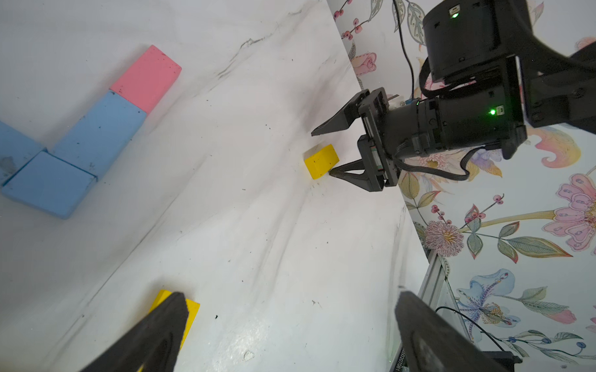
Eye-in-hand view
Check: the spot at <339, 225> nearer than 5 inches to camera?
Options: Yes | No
No
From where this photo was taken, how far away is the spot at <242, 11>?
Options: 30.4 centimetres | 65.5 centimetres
30.4 centimetres
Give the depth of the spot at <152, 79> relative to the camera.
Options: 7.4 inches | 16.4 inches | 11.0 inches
7.4 inches
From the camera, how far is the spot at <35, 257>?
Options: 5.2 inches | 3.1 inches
5.2 inches
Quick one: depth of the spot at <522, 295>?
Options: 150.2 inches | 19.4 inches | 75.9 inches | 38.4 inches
19.4 inches
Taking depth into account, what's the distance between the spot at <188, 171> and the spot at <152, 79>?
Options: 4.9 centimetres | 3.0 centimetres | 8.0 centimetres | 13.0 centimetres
8.0 centimetres
